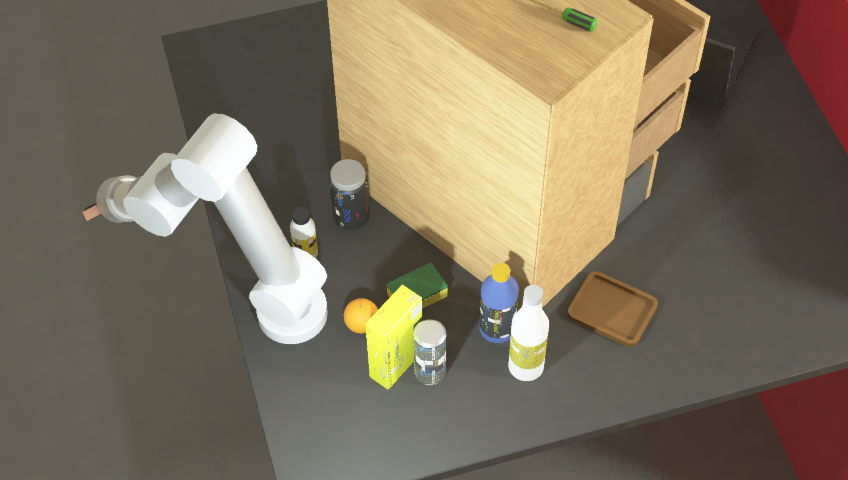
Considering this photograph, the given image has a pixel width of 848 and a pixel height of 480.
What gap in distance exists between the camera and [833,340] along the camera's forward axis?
2.461 m

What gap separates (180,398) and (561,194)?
151.8 cm

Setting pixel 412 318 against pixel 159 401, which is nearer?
pixel 412 318

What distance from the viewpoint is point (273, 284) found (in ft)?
7.761

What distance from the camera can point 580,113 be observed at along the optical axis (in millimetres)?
2112

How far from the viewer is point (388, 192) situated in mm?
2577

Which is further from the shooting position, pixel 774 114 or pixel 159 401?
pixel 159 401

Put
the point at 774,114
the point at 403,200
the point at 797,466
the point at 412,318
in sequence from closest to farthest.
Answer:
the point at 412,318 → the point at 403,200 → the point at 774,114 → the point at 797,466

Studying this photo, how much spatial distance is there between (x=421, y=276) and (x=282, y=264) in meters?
0.277

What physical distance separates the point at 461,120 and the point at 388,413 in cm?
51.5

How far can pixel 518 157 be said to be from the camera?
2.172m

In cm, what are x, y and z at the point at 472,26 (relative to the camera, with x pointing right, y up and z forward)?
(7.1, 31.4, 210.7)

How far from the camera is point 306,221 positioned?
247.3 cm

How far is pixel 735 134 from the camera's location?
106.99 inches

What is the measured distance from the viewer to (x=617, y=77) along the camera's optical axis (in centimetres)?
214.0

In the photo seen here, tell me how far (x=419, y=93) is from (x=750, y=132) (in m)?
0.775

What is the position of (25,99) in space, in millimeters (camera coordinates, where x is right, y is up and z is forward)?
(-1110, 391, 3991)
